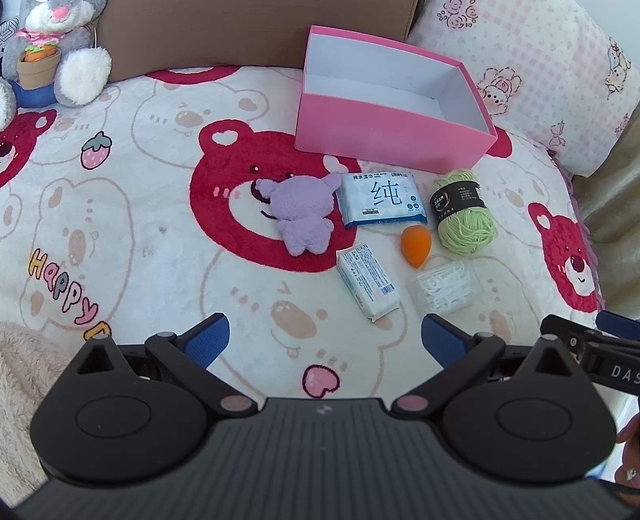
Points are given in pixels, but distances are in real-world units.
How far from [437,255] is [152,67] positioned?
0.601 metres

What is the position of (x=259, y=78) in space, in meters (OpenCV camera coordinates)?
(-0.110, -0.322, 0.458)

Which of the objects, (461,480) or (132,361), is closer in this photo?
(461,480)

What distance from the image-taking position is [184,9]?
1.120 feet

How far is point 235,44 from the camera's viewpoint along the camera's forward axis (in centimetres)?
41.6

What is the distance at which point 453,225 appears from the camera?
35.7 cm

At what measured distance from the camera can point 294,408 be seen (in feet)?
0.200

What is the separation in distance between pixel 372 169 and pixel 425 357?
0.276 metres

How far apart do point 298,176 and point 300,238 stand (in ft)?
0.278

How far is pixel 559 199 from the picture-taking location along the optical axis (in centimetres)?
48.6

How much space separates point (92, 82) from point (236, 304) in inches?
19.51

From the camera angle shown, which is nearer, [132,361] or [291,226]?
[132,361]

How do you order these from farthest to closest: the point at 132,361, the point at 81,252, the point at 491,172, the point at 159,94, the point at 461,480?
the point at 491,172, the point at 159,94, the point at 81,252, the point at 132,361, the point at 461,480

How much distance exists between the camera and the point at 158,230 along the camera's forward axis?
332mm

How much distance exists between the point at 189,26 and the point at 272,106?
0.231m

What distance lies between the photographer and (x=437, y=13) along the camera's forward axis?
0.373 metres

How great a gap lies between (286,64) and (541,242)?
571 mm

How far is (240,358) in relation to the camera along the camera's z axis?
0.290 meters

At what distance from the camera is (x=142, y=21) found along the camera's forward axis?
0.338m

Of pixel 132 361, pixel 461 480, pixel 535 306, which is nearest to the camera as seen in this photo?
pixel 461 480

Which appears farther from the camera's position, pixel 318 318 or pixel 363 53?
pixel 363 53

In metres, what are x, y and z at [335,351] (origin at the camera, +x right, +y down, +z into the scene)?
(0.017, 0.099, 0.313)

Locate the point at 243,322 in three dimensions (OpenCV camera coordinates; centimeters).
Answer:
(-8.1, 6.7, 30.7)
